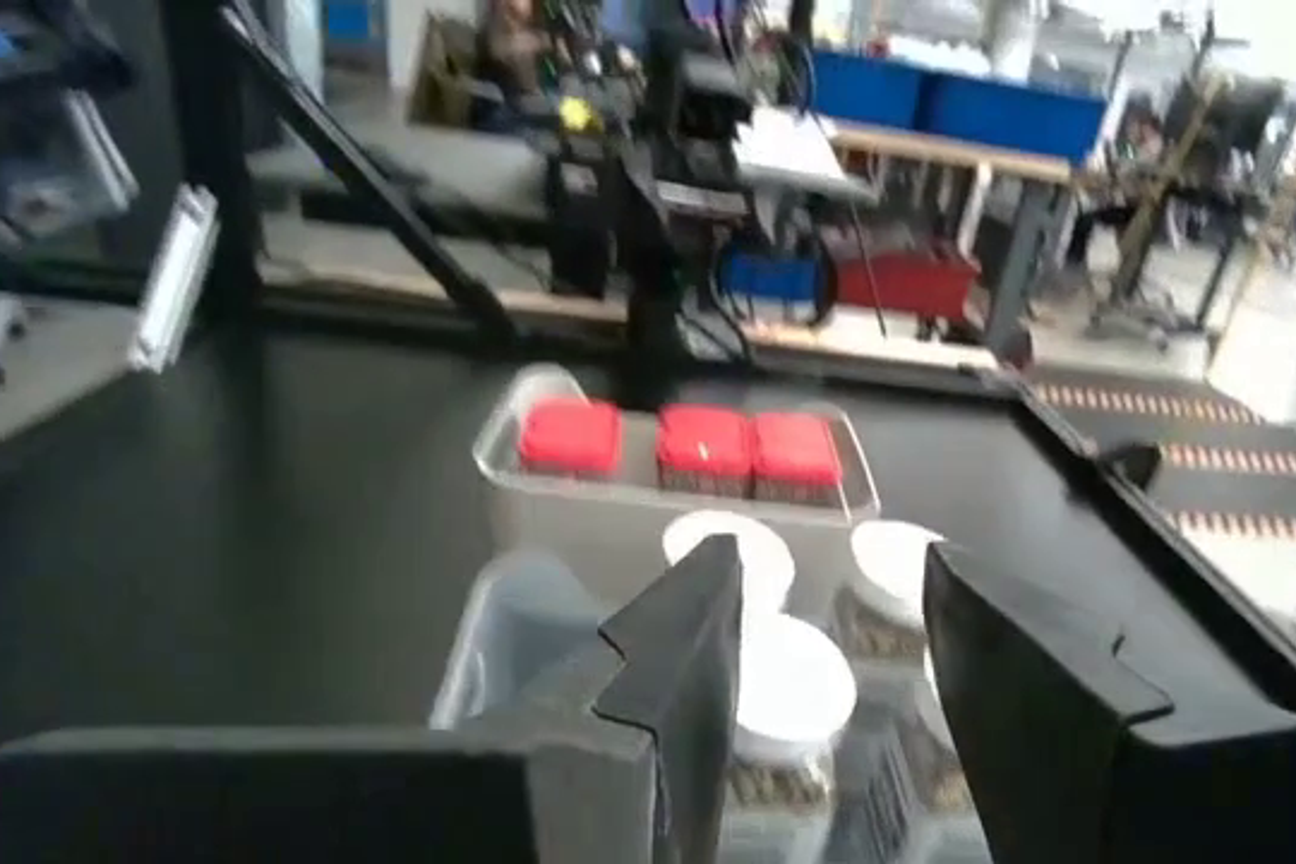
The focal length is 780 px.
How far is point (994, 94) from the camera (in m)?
2.51
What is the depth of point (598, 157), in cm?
51.0
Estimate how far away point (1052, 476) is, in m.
0.68
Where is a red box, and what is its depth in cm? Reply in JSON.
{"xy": [572, 428], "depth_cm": 40.3}
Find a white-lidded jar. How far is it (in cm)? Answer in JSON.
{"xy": [795, 699], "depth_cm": 21.3}
